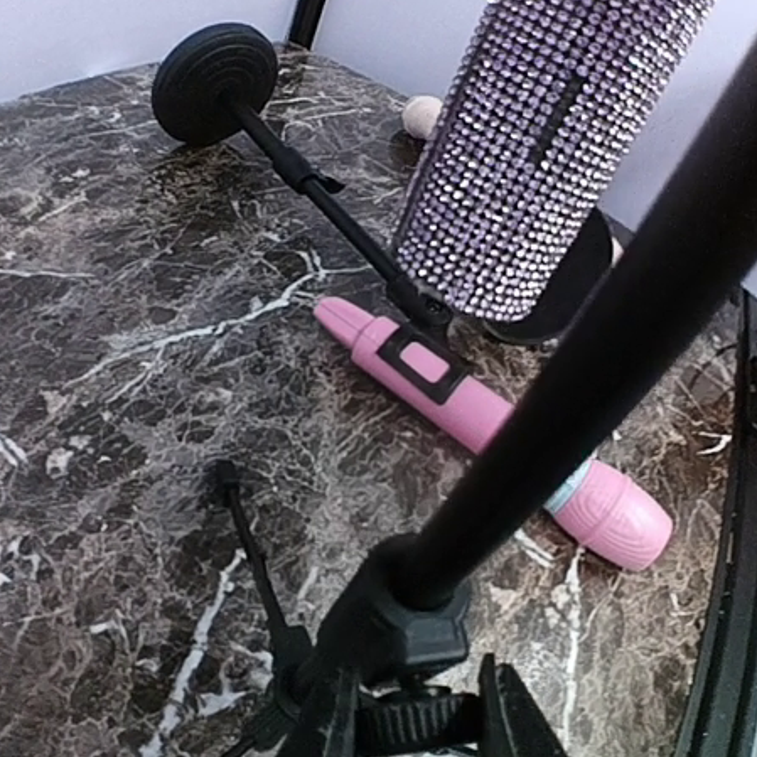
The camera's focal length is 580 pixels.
Comparing the pink microphone at [601, 508] with the glittery handle at [567, 66], the fingertips are nearer to the glittery handle.
